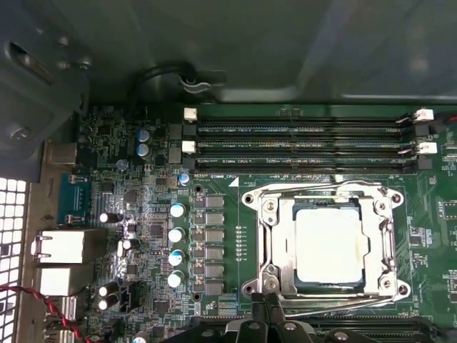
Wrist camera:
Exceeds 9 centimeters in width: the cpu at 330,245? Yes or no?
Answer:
no
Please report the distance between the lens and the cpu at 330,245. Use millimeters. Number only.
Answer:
168
